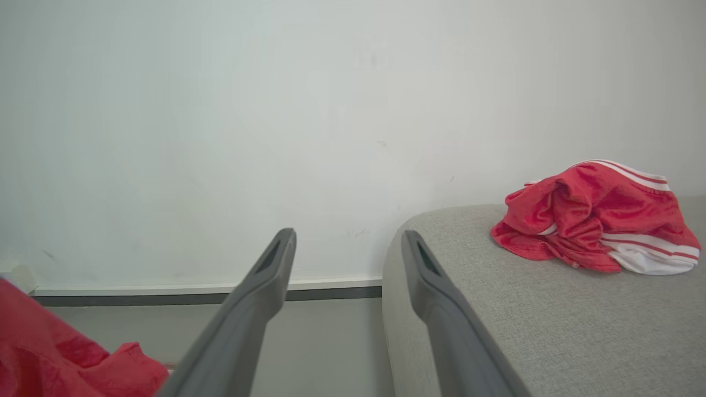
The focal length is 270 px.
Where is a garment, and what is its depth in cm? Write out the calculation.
Pixel: (594, 216)
Endpoints: (590, 268), (609, 161)
Span in pixels = √((609 - 590)² + (268 - 161)²) = 109 px
True span ≈ 11.8 cm
Depth = focal length · true span / span in pixels = 270 · 11.8 / 109 = 29.2 cm
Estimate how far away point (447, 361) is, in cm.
6.5
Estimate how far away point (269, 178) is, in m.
0.610
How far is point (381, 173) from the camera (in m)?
0.609
